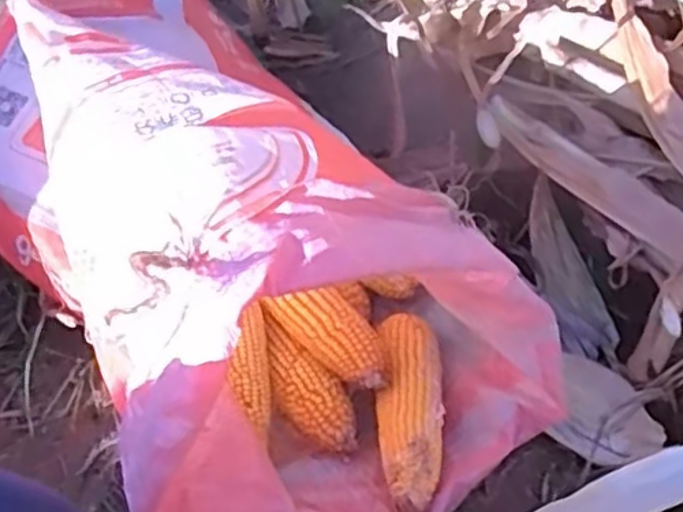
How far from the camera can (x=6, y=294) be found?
881 mm

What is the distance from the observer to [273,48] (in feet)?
3.80

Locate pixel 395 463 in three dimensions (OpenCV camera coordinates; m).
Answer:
(0.045, 0.172, 0.652)

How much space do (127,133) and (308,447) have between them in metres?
0.32

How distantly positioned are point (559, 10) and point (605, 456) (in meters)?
0.55

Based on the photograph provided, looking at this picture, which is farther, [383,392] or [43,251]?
[43,251]

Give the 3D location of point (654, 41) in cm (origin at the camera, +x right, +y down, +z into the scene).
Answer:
(35.4, -24.2, 88.4)

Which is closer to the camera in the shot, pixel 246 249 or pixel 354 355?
pixel 246 249

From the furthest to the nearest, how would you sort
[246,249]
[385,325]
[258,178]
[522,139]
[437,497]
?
[522,139] → [385,325] → [437,497] → [258,178] → [246,249]

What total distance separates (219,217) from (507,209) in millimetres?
531

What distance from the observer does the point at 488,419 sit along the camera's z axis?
26.94 inches

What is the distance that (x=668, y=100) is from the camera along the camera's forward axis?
0.83 meters

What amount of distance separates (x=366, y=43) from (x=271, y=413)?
0.65m

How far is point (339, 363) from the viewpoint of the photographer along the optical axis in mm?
689

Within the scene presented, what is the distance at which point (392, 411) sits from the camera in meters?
0.68

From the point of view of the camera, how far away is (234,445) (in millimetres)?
613

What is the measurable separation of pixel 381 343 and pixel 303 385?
81 mm

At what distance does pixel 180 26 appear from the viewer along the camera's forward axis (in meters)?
0.98

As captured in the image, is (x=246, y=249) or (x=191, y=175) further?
(x=191, y=175)

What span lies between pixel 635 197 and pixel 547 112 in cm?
22.5

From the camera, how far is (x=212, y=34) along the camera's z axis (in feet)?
3.33

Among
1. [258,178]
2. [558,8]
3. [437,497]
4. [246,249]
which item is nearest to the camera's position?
[246,249]

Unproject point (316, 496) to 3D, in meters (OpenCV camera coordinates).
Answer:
(-0.022, 0.208, 0.678)
